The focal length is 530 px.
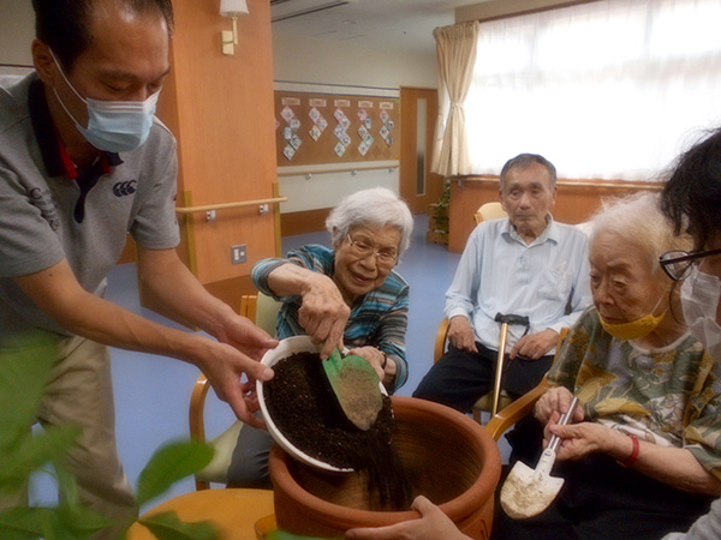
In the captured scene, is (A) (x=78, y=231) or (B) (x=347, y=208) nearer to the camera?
(A) (x=78, y=231)

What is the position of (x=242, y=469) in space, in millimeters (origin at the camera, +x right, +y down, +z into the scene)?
(-300, 507, 1339)

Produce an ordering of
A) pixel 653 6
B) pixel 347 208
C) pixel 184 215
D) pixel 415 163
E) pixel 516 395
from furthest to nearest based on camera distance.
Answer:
pixel 415 163
pixel 653 6
pixel 184 215
pixel 516 395
pixel 347 208

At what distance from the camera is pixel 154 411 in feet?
8.59

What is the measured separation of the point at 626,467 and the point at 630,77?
4325mm

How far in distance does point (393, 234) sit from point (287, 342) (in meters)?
0.56

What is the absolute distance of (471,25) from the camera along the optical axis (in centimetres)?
534

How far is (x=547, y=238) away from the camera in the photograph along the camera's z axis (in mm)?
2164

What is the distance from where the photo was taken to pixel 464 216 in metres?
5.88

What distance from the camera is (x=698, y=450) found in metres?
1.06

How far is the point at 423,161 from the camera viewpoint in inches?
349

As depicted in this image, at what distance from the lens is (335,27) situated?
650cm

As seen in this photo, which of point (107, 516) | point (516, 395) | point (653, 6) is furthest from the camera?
point (653, 6)

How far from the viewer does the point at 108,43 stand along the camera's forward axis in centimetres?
91

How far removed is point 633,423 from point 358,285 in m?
0.75

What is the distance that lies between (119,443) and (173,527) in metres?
2.25

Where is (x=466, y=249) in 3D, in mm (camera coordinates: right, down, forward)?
(464, -92, 2305)

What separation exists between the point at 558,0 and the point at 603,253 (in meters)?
4.44

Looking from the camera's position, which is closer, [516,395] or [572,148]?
[516,395]

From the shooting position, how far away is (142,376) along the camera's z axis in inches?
118

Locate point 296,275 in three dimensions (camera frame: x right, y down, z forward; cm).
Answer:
(-16, 1, 128)

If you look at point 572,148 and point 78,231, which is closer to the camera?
point 78,231

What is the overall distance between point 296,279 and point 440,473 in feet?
1.78
